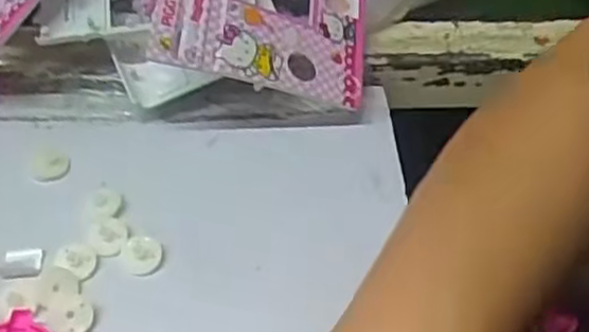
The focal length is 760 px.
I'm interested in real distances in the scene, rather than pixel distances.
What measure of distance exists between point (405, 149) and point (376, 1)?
4.68 inches

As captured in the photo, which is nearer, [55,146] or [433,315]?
[433,315]

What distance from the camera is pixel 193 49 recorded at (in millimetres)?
444

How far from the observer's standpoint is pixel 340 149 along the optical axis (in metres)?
0.497

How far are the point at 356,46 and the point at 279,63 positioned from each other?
0.232ft

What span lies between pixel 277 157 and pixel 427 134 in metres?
0.146

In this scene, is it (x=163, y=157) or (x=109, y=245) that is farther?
(x=163, y=157)

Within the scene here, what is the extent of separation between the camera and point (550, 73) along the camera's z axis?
14.38 inches

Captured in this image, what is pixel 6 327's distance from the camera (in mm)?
379

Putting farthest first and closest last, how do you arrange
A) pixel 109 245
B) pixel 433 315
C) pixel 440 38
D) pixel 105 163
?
pixel 440 38 → pixel 105 163 → pixel 109 245 → pixel 433 315

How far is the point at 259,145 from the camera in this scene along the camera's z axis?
49.4cm

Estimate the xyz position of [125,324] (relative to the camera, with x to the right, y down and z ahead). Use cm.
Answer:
(-8.9, 8.3, 40.0)

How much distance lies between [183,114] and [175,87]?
0.019 meters

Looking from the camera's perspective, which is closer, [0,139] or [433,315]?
[433,315]

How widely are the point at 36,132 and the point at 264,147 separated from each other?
15.0 centimetres

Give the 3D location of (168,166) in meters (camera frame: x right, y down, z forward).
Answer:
(-0.080, 0.000, 0.477)

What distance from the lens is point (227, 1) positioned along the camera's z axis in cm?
47.1

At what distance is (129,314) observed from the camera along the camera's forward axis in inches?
15.89

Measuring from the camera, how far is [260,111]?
0.509 m

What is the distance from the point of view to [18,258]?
0.415 meters

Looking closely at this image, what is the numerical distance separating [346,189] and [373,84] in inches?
3.92

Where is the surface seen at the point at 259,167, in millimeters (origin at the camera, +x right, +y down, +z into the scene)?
(-23, 1, 483)

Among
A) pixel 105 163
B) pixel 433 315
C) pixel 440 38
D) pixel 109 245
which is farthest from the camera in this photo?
pixel 440 38
